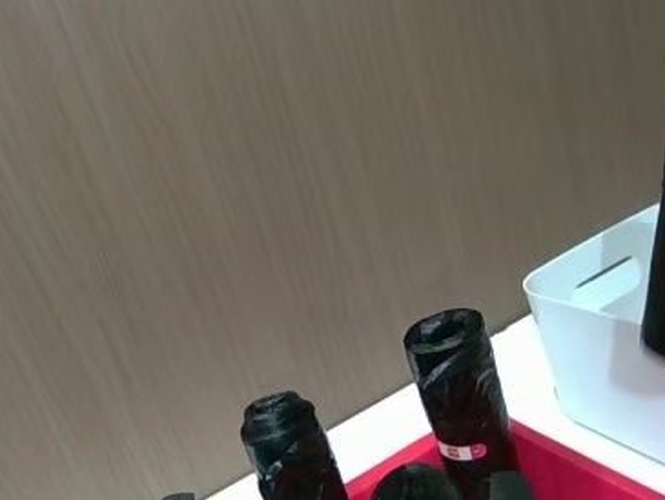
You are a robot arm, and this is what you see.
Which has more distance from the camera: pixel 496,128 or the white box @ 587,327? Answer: Pixel 496,128.
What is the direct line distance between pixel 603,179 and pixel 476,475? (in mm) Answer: 448 mm.
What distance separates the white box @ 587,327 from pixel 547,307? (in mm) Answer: 35 mm.
